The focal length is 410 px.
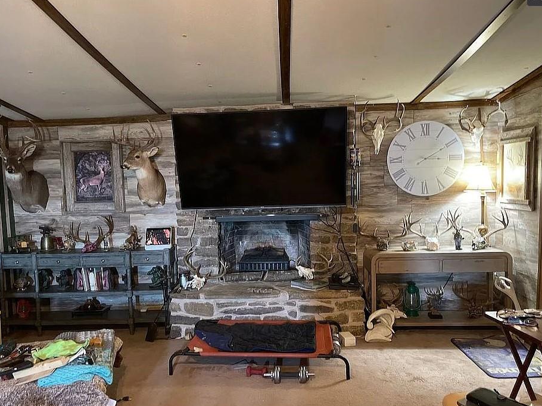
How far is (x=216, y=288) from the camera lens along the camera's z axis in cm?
420

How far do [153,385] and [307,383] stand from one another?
1.22 meters

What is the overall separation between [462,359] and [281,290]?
5.63 ft

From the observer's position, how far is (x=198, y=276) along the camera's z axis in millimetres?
4307

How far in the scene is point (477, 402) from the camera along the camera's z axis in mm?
1780

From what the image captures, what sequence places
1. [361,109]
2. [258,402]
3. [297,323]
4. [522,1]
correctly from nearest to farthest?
[522,1]
[258,402]
[297,323]
[361,109]

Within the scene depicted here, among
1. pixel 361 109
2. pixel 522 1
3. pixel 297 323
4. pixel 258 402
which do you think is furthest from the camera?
pixel 361 109

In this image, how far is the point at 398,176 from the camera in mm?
4534

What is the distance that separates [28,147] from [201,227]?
2.02 meters

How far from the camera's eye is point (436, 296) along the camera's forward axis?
14.8ft

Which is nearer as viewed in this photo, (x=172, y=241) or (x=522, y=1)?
(x=522, y=1)

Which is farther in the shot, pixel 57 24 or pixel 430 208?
pixel 430 208

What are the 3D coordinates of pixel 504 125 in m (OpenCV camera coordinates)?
(2.46, -0.81, 4.36)

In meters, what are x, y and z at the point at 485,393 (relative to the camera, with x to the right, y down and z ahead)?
(0.96, 0.85, 1.82)

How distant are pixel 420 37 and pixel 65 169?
398 centimetres

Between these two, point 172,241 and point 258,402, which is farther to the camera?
point 172,241

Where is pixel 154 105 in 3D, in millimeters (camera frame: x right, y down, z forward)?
(-1196, -1000, 4145)

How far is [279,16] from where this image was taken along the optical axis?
229 cm

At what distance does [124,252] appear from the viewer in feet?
14.0

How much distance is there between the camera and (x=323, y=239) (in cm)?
450

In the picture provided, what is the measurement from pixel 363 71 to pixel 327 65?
38 centimetres

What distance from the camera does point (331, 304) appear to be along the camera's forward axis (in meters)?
4.03

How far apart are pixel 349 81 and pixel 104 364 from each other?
2.96m
